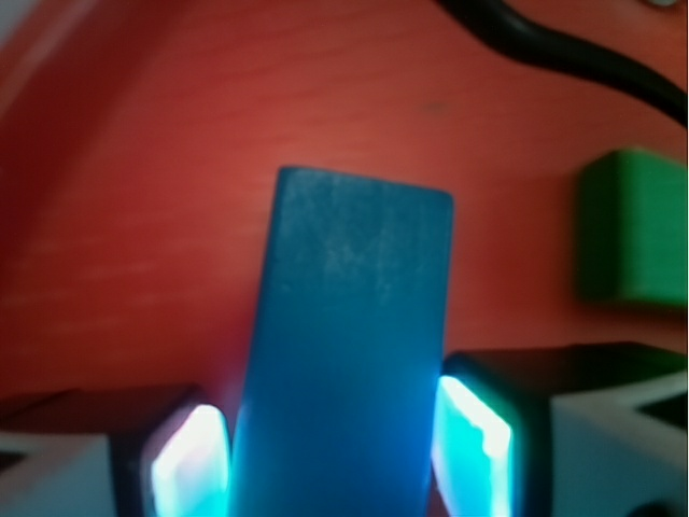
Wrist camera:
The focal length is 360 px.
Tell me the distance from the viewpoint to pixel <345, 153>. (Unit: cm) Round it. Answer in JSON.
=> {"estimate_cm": 9}
